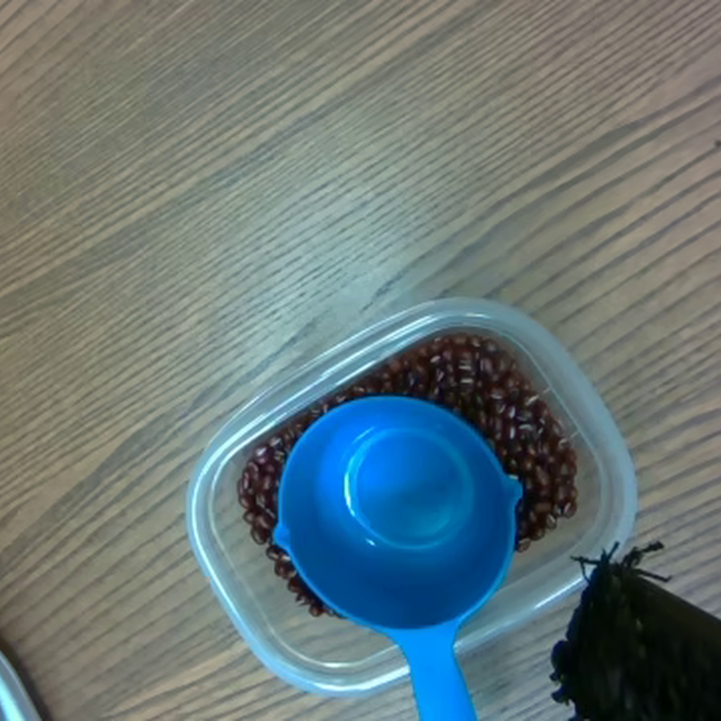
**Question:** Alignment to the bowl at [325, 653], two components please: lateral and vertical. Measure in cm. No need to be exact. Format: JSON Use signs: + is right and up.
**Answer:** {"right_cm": 2, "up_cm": -14}

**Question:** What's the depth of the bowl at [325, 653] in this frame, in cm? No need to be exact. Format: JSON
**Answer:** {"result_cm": 26}

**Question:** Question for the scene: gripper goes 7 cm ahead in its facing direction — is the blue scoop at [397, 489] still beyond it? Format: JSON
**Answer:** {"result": true}

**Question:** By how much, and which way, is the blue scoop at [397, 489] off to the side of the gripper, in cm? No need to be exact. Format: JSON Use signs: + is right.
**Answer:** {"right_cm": 5}

